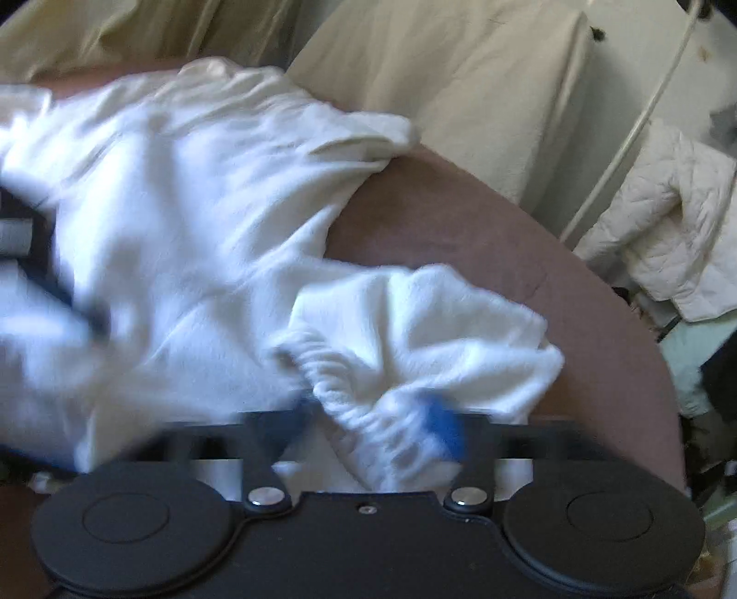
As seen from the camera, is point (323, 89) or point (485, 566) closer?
point (485, 566)

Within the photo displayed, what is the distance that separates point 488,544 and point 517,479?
0.069 feet

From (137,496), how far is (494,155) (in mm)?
767

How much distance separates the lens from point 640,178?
0.52 metres

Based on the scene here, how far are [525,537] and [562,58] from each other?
913 millimetres

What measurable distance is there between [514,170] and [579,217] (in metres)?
0.18

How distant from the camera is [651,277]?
605 millimetres

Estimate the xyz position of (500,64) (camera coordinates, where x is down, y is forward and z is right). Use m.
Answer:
(-0.543, 0.545, 0.293)

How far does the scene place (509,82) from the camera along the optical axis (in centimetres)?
55.8

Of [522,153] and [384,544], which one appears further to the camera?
[522,153]

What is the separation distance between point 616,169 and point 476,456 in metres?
0.80

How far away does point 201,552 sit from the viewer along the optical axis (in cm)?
4.2

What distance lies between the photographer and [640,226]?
0.57 m

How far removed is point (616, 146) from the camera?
0.54m

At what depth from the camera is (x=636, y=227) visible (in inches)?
22.60

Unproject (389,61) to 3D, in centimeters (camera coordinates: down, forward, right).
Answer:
(-57.5, 61.4, 6.1)

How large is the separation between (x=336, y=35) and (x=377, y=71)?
148 mm

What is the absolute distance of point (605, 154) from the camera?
1.873ft

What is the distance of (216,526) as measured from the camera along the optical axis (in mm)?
49

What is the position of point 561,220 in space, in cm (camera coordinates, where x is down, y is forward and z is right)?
(-24.1, 70.8, 47.5)

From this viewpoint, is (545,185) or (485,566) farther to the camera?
(545,185)
